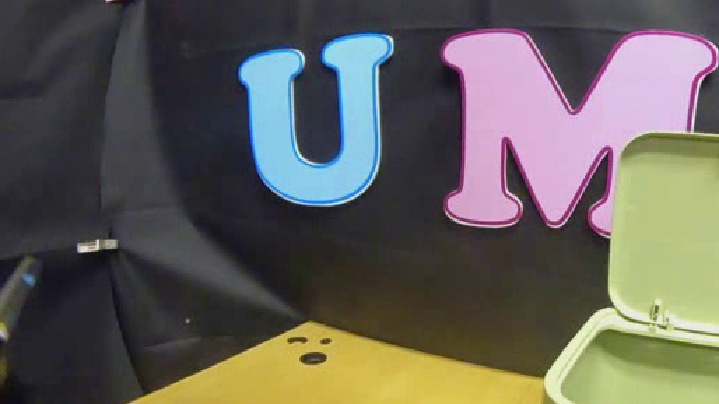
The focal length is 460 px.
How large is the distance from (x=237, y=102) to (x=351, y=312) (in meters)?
0.504

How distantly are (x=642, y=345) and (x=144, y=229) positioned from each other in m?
0.992

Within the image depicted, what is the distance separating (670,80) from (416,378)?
651mm

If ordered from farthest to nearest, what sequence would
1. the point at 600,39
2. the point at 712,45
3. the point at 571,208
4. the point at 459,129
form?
the point at 459,129 → the point at 571,208 → the point at 600,39 → the point at 712,45

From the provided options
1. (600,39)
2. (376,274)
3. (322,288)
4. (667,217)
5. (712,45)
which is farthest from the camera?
(322,288)

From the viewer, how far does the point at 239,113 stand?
80.1 cm

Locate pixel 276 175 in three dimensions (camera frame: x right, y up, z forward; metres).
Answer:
(-0.151, 0.054, 0.796)

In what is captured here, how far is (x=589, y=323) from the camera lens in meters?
0.330

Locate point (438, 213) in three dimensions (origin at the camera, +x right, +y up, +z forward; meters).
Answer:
(0.117, -0.019, 0.657)

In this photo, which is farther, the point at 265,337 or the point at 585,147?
the point at 265,337

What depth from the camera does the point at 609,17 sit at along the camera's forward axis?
1.411ft

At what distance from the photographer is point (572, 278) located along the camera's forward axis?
1.796 ft

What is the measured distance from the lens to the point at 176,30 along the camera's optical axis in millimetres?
893

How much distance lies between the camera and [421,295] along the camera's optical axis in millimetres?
739

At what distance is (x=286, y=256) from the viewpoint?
0.900 metres

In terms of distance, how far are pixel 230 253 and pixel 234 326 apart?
189mm

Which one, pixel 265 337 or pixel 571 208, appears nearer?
pixel 571 208

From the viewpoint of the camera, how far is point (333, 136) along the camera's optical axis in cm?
71.9

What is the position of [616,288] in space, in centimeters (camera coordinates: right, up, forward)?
(23.0, -8.9, 35.1)

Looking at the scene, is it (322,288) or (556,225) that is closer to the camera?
(556,225)

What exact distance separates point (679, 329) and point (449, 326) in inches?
17.83

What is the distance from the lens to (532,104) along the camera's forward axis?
516 mm

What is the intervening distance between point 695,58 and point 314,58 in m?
0.557
